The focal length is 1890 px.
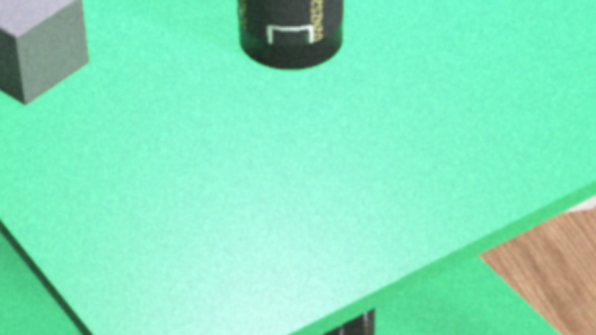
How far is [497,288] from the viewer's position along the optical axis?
1106 millimetres

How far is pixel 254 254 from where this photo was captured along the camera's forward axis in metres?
0.775

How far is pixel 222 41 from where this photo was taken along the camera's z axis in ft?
2.880

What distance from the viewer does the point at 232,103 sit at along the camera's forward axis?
845 millimetres

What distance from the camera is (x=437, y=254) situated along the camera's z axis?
77.3cm
